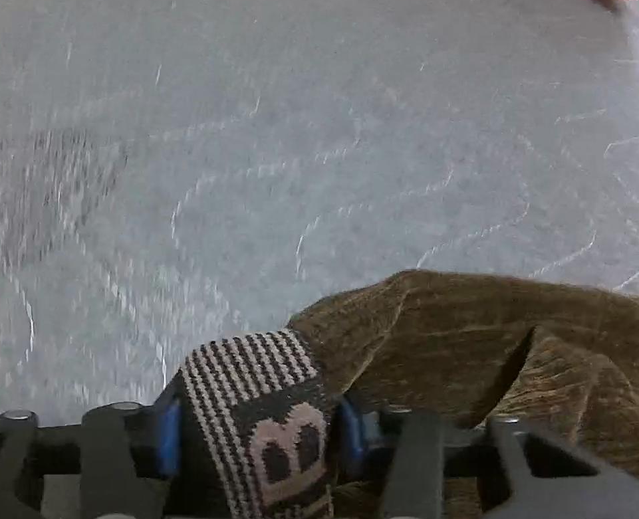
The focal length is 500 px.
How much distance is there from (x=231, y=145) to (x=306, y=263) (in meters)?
0.07

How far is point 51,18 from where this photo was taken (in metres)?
0.26

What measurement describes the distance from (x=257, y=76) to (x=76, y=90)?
10.0 cm

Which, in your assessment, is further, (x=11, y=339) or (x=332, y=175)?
(x=332, y=175)

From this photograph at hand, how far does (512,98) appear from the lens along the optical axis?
32.7cm

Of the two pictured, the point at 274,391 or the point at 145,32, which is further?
the point at 145,32

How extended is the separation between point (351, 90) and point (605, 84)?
283 mm

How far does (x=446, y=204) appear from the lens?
257 mm

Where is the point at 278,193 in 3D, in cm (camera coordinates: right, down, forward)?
(-1.9, -3.1, 23.2)

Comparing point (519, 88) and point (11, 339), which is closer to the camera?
point (11, 339)

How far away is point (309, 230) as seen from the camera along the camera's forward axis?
8.92 inches

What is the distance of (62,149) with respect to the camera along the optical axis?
21.4 cm

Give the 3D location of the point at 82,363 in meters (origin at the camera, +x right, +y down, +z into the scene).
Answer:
(-0.088, 0.039, 0.171)

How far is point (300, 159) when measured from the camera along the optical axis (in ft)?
0.81

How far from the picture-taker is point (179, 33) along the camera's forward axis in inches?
10.76

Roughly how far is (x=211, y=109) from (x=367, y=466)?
202 mm

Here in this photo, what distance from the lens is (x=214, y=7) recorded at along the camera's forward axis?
29.5cm

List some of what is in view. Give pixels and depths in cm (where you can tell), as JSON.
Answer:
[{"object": "striped black-and-grey elastic waistband", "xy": [261, 403], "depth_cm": 11.8}, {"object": "mattress", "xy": [145, 87], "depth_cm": 24.5}, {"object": "pants", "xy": [578, 386]}]
